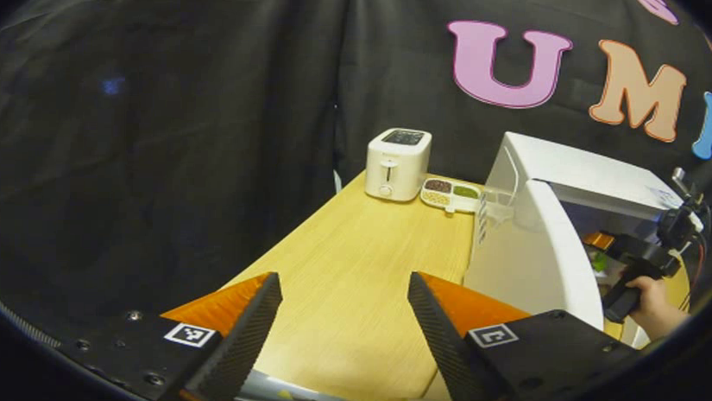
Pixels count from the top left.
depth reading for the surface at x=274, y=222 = 0.799 metres.
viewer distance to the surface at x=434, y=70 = 0.662 metres.
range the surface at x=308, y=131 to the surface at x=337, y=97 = 0.159 metres.
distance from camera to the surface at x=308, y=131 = 0.768 metres.
